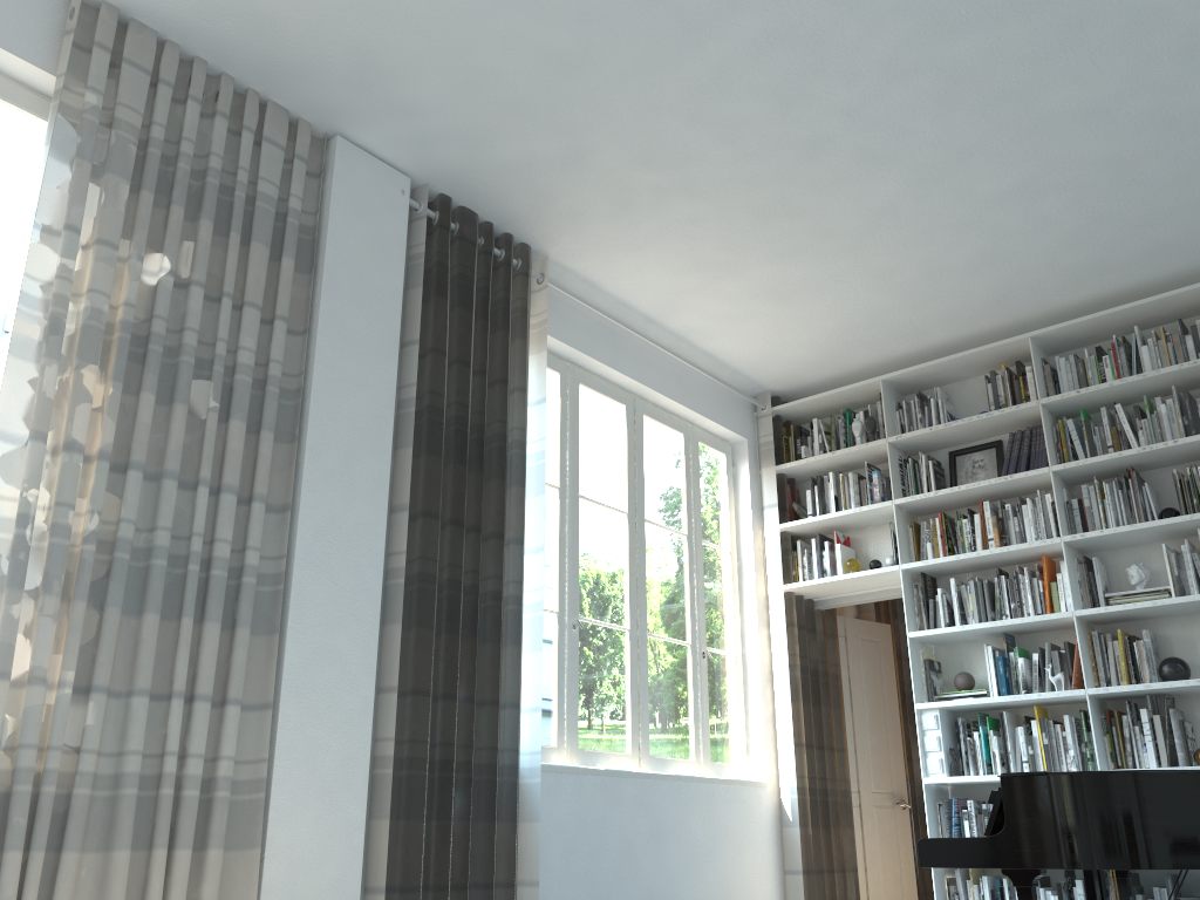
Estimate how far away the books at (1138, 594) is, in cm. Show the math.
Edge pixels: (1105, 599), (1171, 591)
True size ≈ 31.6 cm
Apparent size = √((1171 - 1105)² + (599 - 591)²) = 66 px
Focal length ≈ 1040 px
Depth = focal length × true size / apparent size = 1040 × 31.6 / 66 = 497.9 cm
